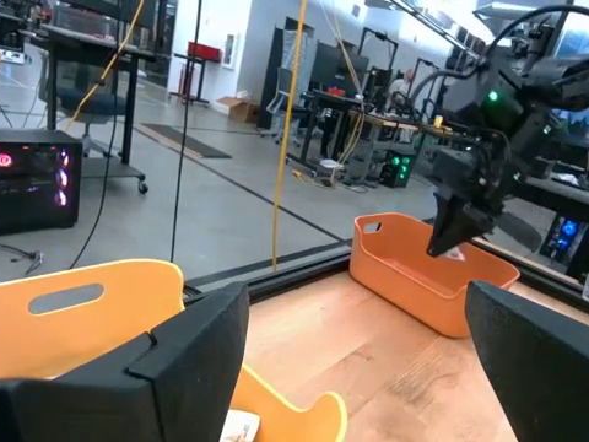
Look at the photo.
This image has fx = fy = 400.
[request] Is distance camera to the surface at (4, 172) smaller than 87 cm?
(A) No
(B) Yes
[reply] A
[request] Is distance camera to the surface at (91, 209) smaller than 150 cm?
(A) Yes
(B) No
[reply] B
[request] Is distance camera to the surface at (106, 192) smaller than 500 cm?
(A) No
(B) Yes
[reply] B
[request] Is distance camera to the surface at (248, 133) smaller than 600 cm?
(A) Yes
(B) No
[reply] A
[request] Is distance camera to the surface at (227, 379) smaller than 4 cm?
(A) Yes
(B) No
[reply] B
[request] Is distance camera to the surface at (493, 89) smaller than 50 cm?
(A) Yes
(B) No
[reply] A
